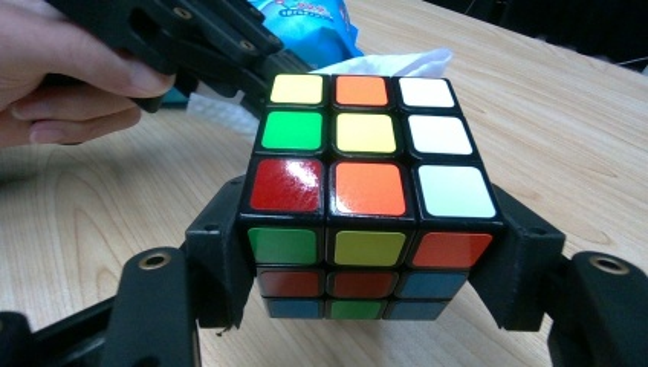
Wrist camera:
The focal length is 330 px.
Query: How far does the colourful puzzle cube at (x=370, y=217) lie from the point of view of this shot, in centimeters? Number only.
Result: 7.1
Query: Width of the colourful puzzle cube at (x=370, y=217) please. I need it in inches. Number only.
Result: 2.2
